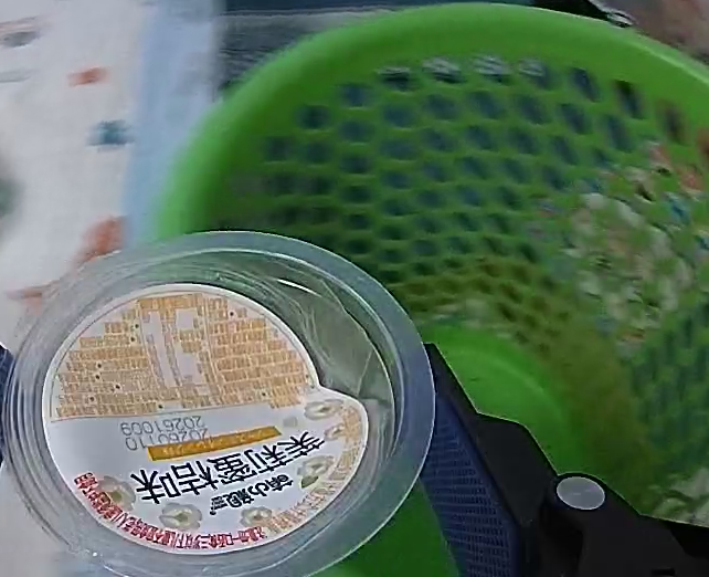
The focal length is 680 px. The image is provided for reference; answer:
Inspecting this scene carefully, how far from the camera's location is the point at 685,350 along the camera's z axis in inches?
12.83

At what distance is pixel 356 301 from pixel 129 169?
0.15 m

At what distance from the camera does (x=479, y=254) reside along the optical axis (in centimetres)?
39.9

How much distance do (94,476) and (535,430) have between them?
38.2cm

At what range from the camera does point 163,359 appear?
11.1 centimetres

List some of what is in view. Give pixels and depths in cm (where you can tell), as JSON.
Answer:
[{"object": "green basket", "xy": [700, 174], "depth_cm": 29.0}, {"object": "round clear plastic cup", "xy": [211, 410]}]

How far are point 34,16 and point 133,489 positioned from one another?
29.9 cm

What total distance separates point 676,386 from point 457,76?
198mm

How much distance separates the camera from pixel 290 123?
0.27 metres

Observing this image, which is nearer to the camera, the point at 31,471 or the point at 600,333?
the point at 31,471

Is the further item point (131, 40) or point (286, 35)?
point (286, 35)

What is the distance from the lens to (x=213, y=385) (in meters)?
0.11

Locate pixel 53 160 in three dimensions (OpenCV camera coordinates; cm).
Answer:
(-11.4, -4.7, 23.8)

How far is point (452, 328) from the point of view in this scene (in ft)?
1.48

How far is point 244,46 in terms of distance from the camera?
0.79m

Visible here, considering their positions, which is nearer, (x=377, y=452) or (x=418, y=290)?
(x=377, y=452)

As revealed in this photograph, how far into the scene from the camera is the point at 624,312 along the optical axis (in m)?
0.37

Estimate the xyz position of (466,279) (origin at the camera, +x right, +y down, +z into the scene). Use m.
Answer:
(0.069, -0.005, 0.416)
